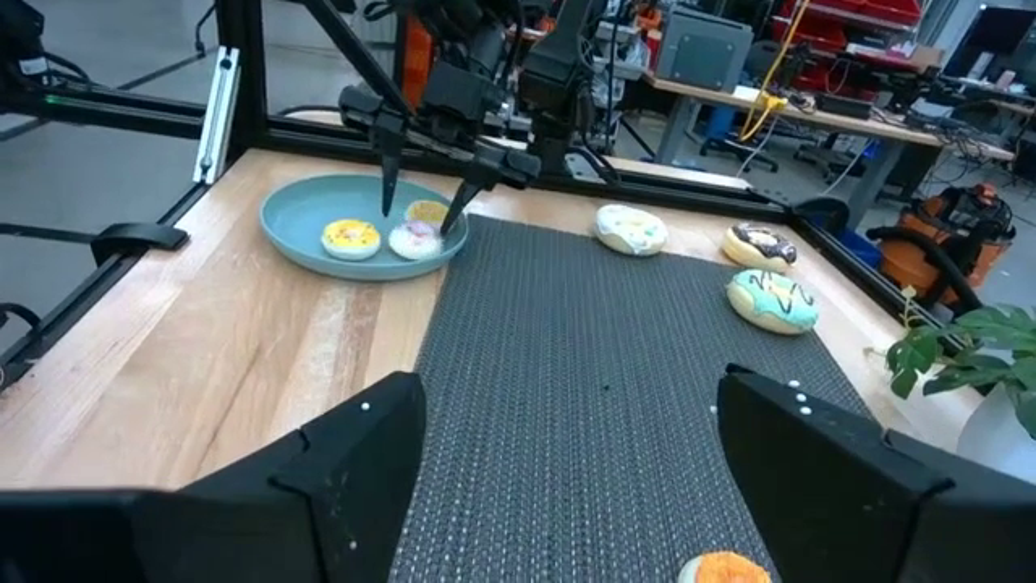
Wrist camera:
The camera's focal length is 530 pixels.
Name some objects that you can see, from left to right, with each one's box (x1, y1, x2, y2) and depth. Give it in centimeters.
1. blue plate: [261, 175, 468, 280], 48.2 cm
2. yellow frosted donut: [321, 219, 380, 261], 44.0 cm
3. dark gray placemat: [393, 215, 866, 581], 37.6 cm
4. gray metal box: [656, 6, 753, 92], 208.7 cm
5. turquoise frosted donut: [727, 269, 819, 335], 48.0 cm
6. orange vacuum cleaner: [866, 185, 1015, 314], 239.0 cm
7. green potted plant: [885, 290, 1036, 483], 37.0 cm

